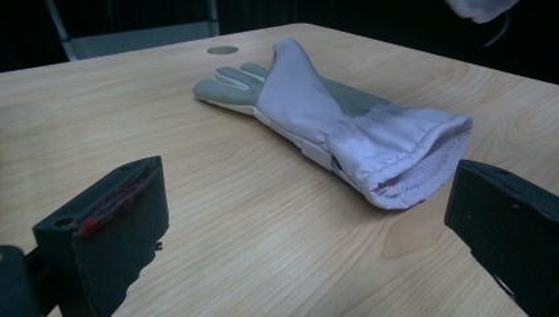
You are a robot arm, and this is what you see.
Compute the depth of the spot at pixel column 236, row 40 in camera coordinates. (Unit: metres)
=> 0.510 meters
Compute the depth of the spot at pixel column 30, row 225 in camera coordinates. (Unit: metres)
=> 0.165 meters
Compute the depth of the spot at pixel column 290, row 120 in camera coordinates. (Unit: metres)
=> 0.209 meters
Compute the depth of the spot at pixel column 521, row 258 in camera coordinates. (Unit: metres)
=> 0.067 meters
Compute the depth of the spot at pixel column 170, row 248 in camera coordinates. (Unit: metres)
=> 0.153 meters
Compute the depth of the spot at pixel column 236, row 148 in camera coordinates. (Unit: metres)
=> 0.232 meters
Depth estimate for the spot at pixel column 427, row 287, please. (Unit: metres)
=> 0.137 meters
